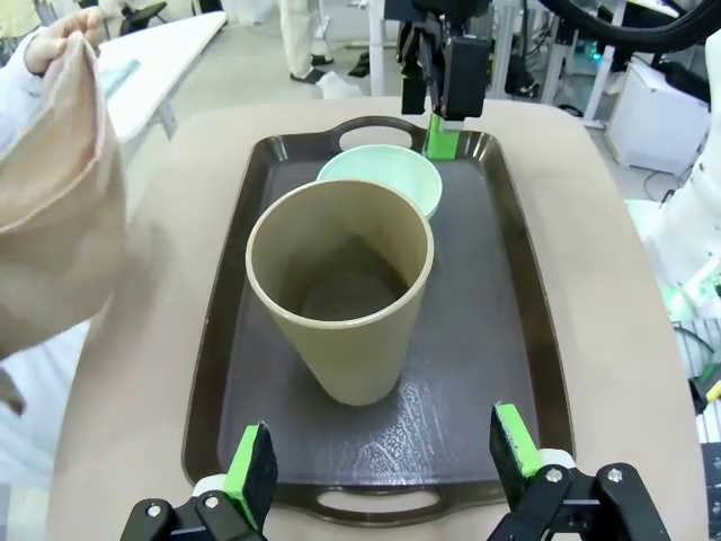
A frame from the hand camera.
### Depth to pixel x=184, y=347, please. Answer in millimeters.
~341 mm

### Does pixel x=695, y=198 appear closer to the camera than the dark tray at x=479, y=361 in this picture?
no

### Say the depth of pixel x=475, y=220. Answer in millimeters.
~407 mm

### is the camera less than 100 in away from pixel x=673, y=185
yes

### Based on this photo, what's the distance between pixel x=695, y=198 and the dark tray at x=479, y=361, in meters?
~0.422 m

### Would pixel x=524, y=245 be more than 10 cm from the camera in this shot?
yes

